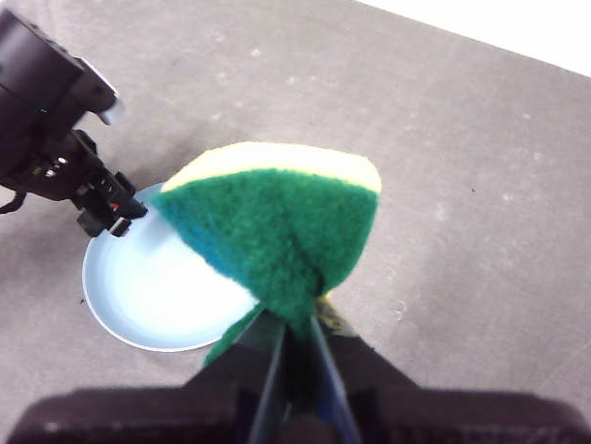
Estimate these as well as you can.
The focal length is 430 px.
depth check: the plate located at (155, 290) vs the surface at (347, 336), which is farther The plate located at (155, 290)
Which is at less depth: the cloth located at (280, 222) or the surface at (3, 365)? The cloth located at (280, 222)
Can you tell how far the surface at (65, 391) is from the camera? 41.0 centimetres
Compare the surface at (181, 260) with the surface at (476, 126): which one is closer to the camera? The surface at (181, 260)
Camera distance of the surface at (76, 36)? 68.2 centimetres
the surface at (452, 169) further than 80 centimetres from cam No
